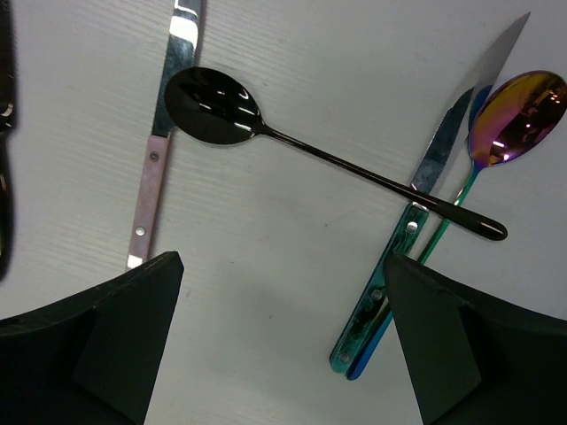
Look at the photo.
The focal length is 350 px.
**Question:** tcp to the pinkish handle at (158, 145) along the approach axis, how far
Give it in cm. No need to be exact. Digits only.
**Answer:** 8

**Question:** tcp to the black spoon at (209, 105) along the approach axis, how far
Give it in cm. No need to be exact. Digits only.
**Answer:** 8

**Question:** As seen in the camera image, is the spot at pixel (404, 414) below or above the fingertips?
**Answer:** below

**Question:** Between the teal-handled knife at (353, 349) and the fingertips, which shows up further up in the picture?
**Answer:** the fingertips

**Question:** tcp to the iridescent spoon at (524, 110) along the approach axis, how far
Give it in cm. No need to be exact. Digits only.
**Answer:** 7

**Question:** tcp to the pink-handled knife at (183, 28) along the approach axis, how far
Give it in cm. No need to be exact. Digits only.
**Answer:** 12

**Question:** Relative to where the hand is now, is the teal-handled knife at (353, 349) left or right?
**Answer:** right

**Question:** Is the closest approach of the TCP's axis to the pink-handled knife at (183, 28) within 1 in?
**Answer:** no

